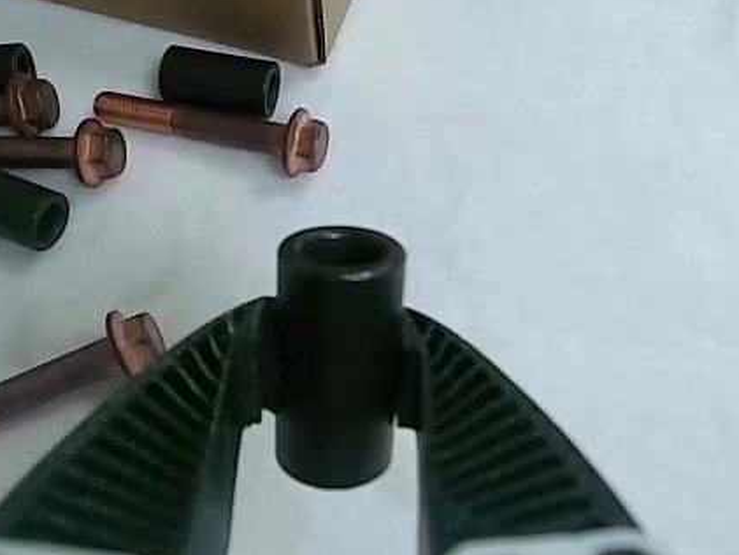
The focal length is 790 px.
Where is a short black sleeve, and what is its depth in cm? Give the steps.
Pixel: (341, 378)
Opposite edges: (337, 489), (343, 227)
Size in pixels = sqrt((343 - 337)^2 + (489 - 227)^2) = 262 px
Physical size: about 4.6 cm
Distance = focal length * physical size / size in pixels = 790 * 4.6 / 262 = 13.9 cm
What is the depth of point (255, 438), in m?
0.207
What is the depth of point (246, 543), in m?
0.195
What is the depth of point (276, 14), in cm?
24.0
